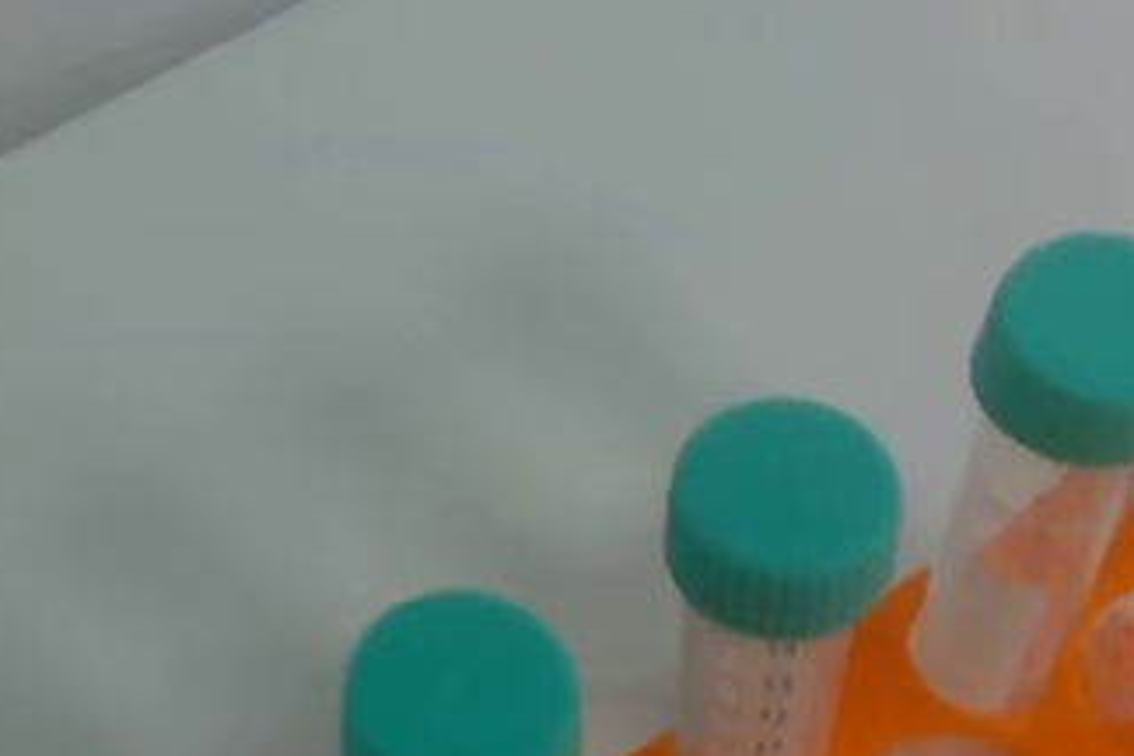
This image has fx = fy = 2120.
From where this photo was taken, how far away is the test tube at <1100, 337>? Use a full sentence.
Looking through the camera, the test tube at <1100, 337> is about 20.5 cm away.
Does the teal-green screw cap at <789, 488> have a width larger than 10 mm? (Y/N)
Y
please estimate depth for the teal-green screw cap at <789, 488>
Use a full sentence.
The distance from the camera to the teal-green screw cap at <789, 488> is 19.8 cm.
